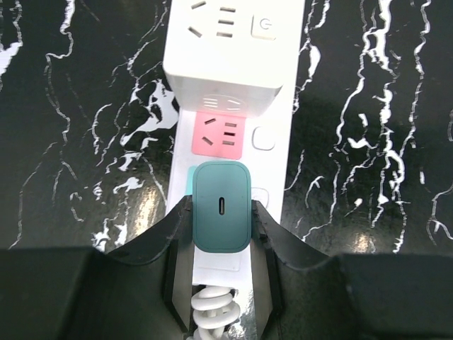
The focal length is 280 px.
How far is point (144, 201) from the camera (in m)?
0.211
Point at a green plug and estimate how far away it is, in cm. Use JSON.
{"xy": [223, 190], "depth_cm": 12.8}
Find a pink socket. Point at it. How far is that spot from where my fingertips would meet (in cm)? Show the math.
Where the fingertips would meet: at (224, 208), depth ≈ 14.9 cm
Pink socket: at (221, 134), depth ≈ 18.6 cm
Ahead = object depth - fingertip depth = 18.6 - 14.9 = 3.7 cm
Right of the fingertips ≈ -0.2 cm
Down from the fingertips ≈ -4.5 cm
Straight-line distance = √(ahead² + right² + down²) = √(3.7² + (-0.2)² + (-4.5)²) = 5.8 cm
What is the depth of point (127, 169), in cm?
21.2
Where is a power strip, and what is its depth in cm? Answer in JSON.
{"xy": [234, 42], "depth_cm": 13.0}
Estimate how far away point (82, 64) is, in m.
0.214
